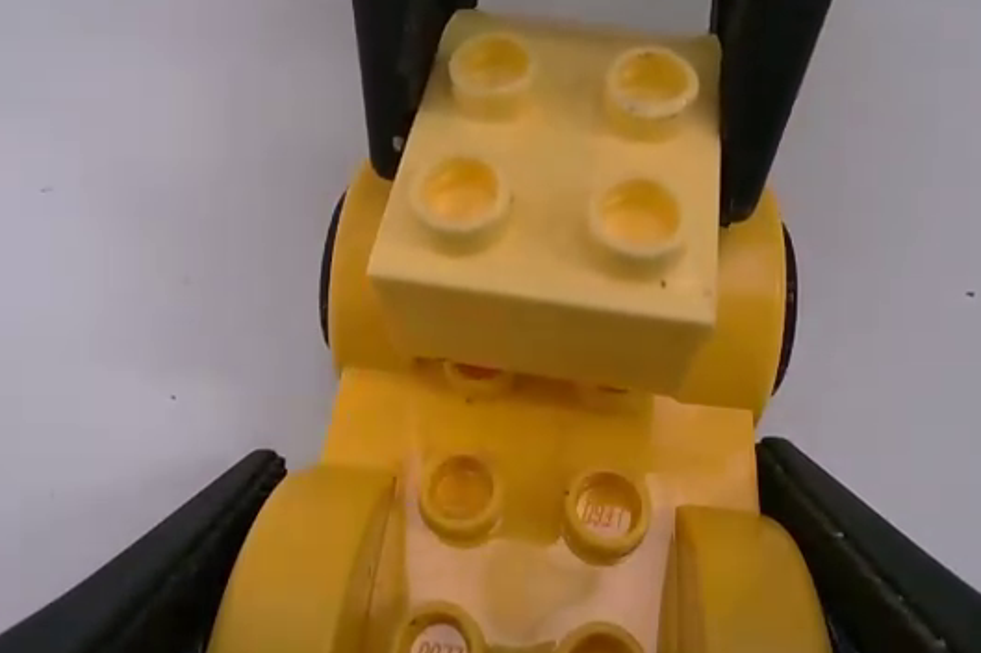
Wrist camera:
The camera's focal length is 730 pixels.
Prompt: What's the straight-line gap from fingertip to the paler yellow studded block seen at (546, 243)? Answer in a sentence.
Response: The separation between the fingertips and the paler yellow studded block seen at (546, 243) measures 41 millimeters.

